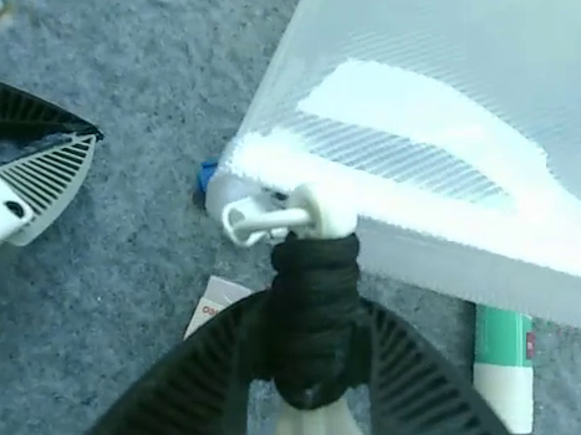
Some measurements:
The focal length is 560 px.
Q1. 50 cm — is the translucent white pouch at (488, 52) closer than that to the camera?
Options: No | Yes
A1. Yes

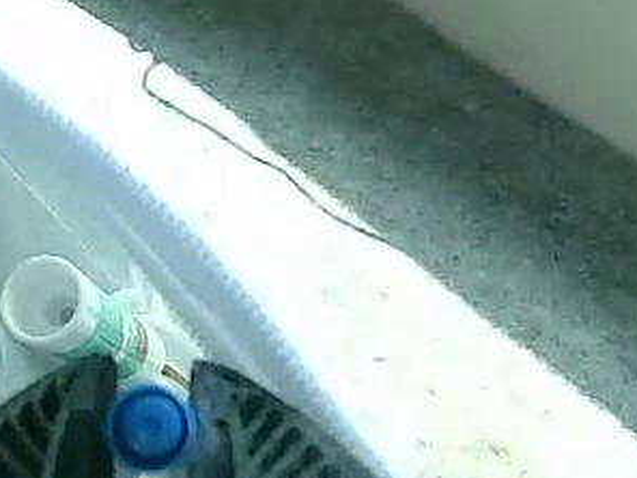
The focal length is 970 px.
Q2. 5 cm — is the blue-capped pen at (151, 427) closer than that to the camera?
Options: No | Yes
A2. No

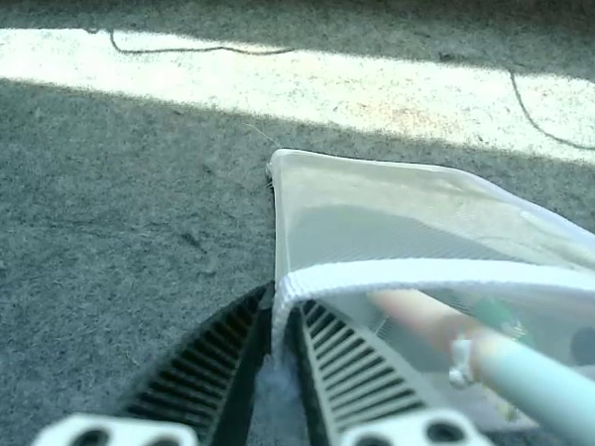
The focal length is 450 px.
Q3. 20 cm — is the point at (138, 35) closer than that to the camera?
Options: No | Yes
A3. No

